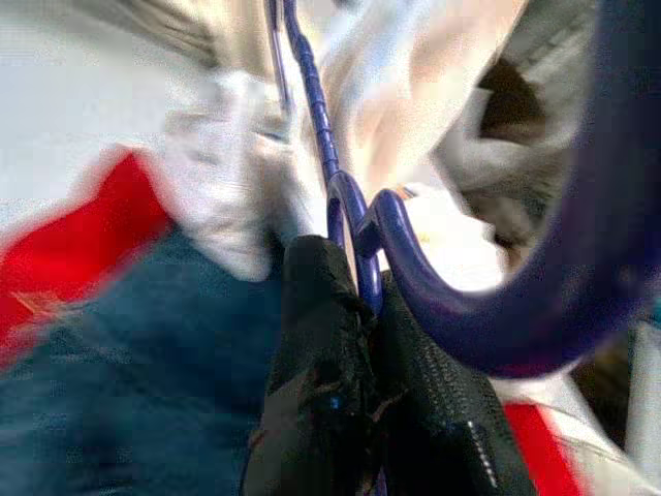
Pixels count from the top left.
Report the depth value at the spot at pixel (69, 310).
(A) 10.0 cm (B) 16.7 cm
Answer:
B
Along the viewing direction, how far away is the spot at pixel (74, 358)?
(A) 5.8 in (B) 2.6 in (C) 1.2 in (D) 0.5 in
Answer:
A
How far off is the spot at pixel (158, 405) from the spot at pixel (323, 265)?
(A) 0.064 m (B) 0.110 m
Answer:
B
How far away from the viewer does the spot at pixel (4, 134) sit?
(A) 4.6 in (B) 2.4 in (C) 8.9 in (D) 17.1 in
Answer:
C
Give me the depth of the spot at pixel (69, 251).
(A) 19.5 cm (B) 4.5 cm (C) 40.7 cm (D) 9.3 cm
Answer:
A
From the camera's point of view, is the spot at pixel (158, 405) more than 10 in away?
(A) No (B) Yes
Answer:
A
